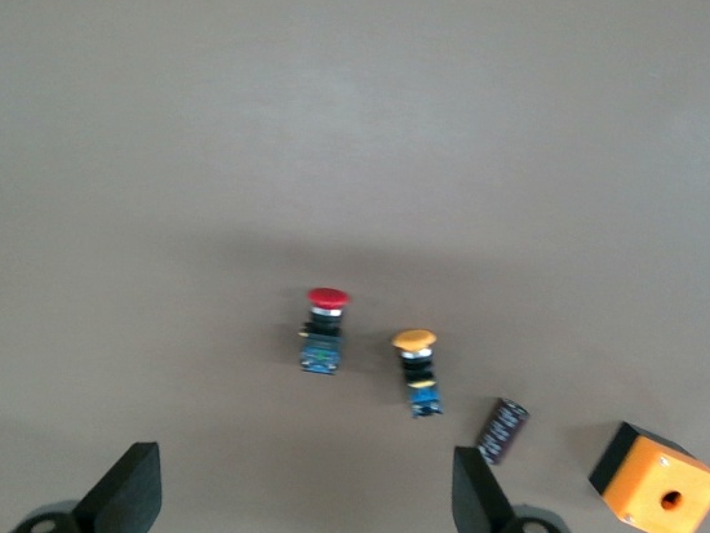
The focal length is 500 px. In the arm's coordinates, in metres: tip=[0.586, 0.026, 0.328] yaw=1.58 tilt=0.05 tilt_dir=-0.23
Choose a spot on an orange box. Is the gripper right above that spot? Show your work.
Orange box: pixel (656, 484)
Where the gripper would land: (333, 282)
Gap right in the image ≈ 0.301 m
Gap up in the image ≈ -0.189 m
Image right, in the arm's axes = (cos(yaw), sin(yaw)) = (cos(1.58), sin(1.58)) = (-0.009, 1.000)
Image up, in the arm's axes = (-sin(yaw), cos(yaw)) = (-1.000, -0.009)
Move = gap right × image right + gap up × image up = 0.301 × (-0.009, 1.000) + (-0.189) × (-1.000, -0.009) = (0.186, 0.303) m
Target = tip + move = (0.586, 0.026) + (0.186, 0.303) = (0.772, 0.329) m
Distance to move = √(0.186² + 0.303²) = 0.356 m
Lined up (within 0.02 m)? 0.356 ≥ 0.02, so no
